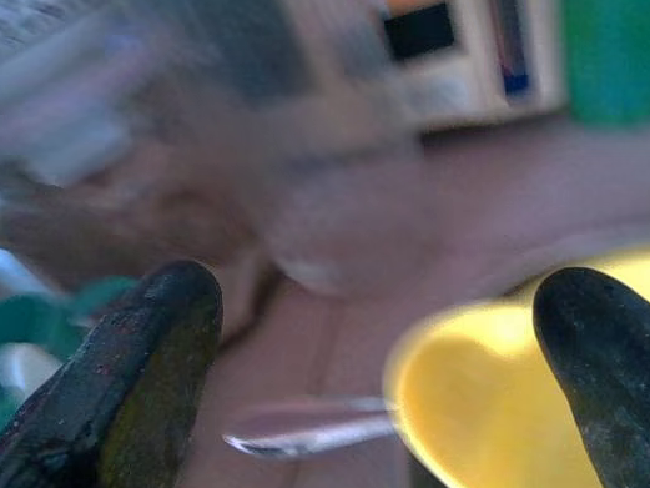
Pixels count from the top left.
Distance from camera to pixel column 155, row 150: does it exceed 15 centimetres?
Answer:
Yep.
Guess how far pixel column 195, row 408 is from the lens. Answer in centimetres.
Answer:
9 centimetres.
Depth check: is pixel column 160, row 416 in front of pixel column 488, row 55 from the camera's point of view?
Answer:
Yep.
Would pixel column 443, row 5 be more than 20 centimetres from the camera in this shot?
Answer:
Yep.
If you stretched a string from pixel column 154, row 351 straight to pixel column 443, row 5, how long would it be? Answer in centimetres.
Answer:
25 centimetres.
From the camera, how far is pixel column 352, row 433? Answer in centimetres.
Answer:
20 centimetres.
